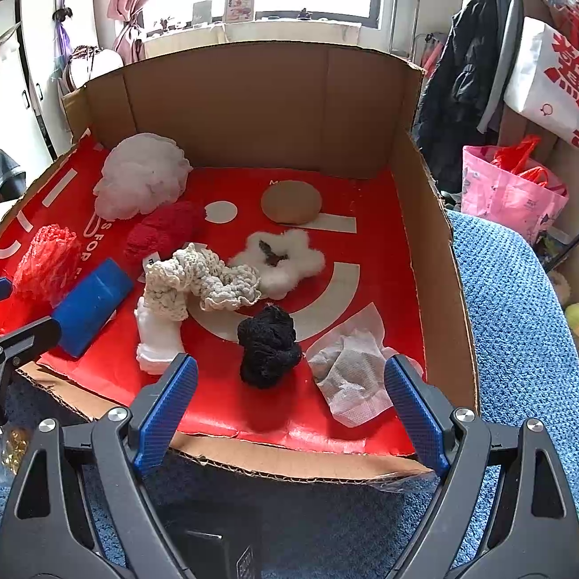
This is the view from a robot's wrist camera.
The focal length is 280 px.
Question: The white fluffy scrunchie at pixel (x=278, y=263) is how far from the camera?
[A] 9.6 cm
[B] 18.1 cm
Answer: [B]

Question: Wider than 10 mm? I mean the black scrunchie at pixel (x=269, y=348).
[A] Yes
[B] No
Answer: [A]

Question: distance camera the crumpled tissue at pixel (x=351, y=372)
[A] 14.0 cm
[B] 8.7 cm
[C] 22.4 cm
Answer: [A]

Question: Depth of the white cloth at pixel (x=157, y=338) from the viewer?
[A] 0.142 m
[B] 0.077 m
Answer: [A]

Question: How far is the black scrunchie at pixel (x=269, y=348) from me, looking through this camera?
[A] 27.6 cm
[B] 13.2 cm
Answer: [B]

